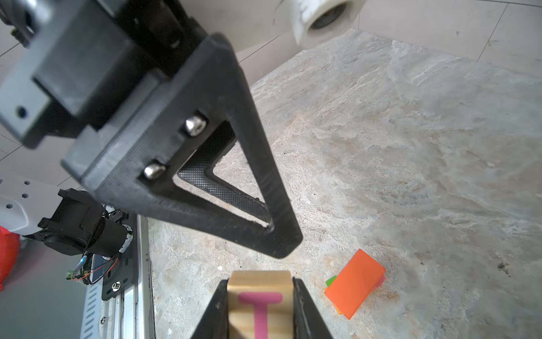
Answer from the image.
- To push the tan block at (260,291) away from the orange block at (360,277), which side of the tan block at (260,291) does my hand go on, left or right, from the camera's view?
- right
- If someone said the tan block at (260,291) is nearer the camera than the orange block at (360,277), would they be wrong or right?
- right
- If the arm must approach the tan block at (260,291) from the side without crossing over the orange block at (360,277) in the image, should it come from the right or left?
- left
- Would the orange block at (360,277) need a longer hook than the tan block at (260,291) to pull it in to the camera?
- yes
